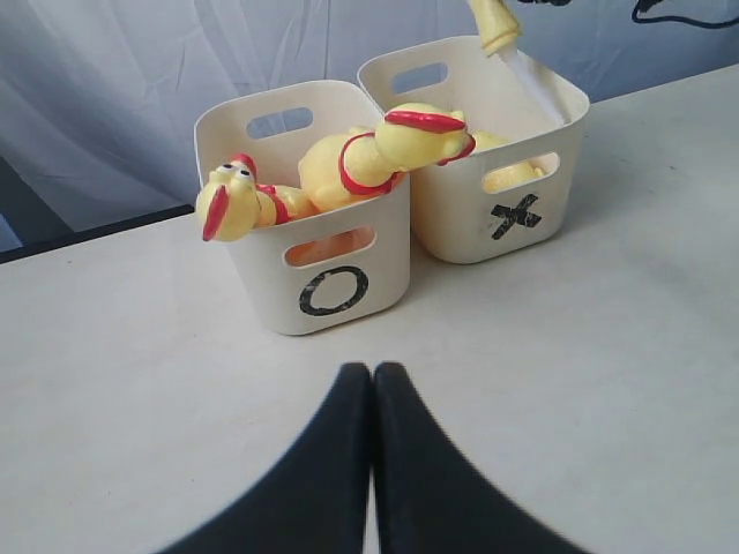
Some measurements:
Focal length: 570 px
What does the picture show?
Yellow rubber chickens with red details sit in off-white bins marked with a circle and an X, on a pale table in front of a blue-grey backdrop.

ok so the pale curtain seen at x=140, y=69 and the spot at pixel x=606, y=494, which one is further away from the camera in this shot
The pale curtain seen at x=140, y=69

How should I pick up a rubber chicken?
Grip it gently but firmly around the body, since it is soft and can bend or flop.

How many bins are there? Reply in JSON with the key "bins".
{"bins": 2}

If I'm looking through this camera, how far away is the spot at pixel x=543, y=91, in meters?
~0.583 metres

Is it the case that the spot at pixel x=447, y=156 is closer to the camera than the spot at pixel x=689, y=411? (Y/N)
Y

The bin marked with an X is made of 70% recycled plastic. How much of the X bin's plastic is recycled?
70%

